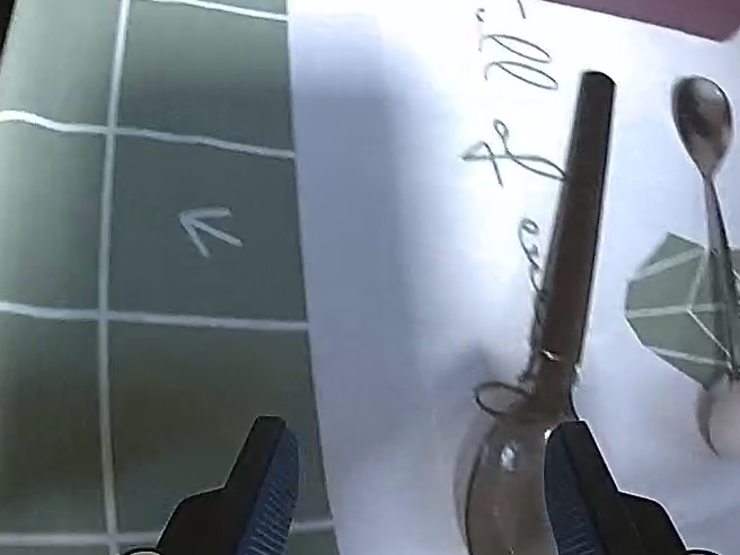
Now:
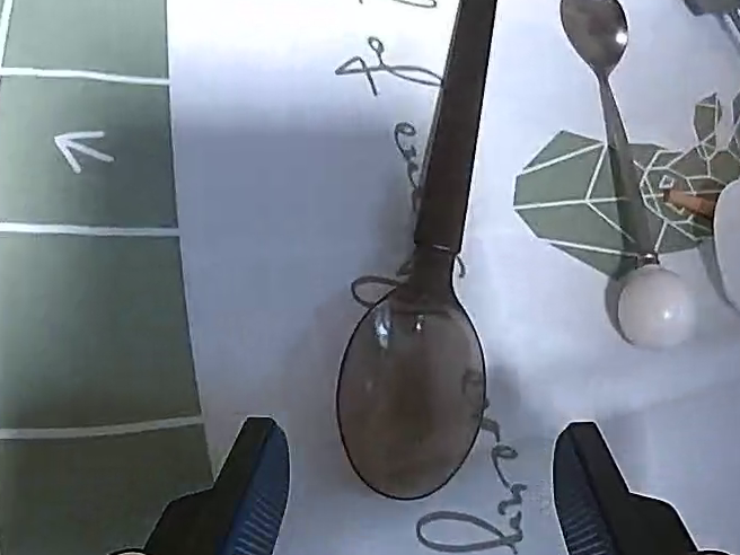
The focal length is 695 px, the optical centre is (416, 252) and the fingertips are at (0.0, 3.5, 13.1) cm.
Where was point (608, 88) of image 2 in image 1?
[712, 188]
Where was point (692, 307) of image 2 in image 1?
out of view
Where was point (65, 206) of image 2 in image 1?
[193, 294]
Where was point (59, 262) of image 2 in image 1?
[184, 355]
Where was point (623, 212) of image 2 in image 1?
[718, 321]
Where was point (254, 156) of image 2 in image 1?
[381, 245]
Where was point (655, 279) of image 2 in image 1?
out of view
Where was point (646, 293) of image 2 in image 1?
[736, 408]
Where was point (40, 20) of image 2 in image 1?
[153, 69]
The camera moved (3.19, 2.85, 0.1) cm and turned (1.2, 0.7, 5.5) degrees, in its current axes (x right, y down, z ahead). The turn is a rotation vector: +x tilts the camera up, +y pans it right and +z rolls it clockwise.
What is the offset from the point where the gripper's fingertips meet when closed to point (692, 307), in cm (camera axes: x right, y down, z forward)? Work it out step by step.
Same point in image 1: out of view, so can't triangulate
Depth by eye ≈ 17.6 cm
Right of the camera ≈ 7.4 cm
Down from the camera ≈ 1.5 cm
Offset = (right, down, depth) - fingertips = (7.4, 1.5, 17.6) - (0.0, 3.5, 13.1) = (7.4, -2.0, 4.5) cm
If I closed now, would that point be between the fingertips? no
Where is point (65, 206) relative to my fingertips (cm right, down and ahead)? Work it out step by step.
Same point in image 1: (193, 294)
Lens distortion: large, but it has little effect on this depth
Without the rotation = (193, 294) rotated by (-1.2, -0.7, -5.5) degrees = (189, 331)
Parallax in y = 331 - 206 = 125 px
Pixels from centre = 331 - 252 = 79 px
Depth = (focal length · move down - pixels from centre · move ahead) / parallax = (695 · 2.85 - 79 · 0.1) / 125 = (1980.75 - 7.9) / 125 = 1972.85 / 125 = 15.8 cm
Right of the camera ≈ -8.8 cm
Down from the camera ≈ -1.1 cm
Offset = (right, down, depth) - fingertips = (-8.8, -1.1, 15.8) - (0.0, 3.5, 13.1) = (-8.8, -4.6, 2.7) cm
If I closed now, would that point be between the fingertips? no
